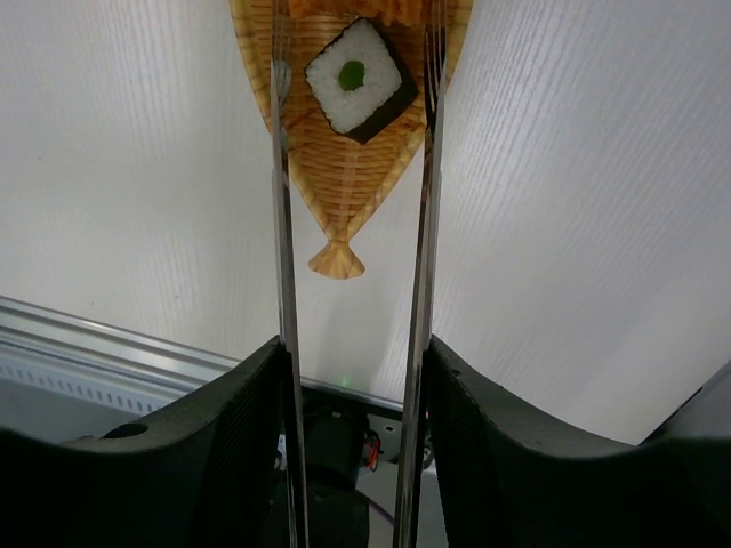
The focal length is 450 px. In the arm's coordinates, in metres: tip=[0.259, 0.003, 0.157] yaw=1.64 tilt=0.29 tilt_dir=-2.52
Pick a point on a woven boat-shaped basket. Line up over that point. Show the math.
Woven boat-shaped basket: pixel (344, 177)
Where the gripper would land: (386, 202)
Error right in the image ≈ -0.026 m
Error up in the image ≈ 0.006 m
Image right, in the arm's axes = (cos(yaw), sin(yaw)) = (cos(1.64), sin(1.64)) = (-0.069, 0.998)
Image up, in the arm's axes = (-sin(yaw), cos(yaw)) = (-0.998, -0.069)
Move = error right * image right + error up * image up = -0.026 * (-0.069, 0.998) + 0.006 * (-0.998, -0.069) = (-0.004, -0.026) m
New position = tip + move = (0.259, 0.003) + (-0.004, -0.026) = (0.255, -0.023) m
Distance to move = sqrt((-0.004)^2 + (-0.026)^2) = 0.026 m
Already lined up (within 0.02 m)? 0.026 >= 0.02, so no
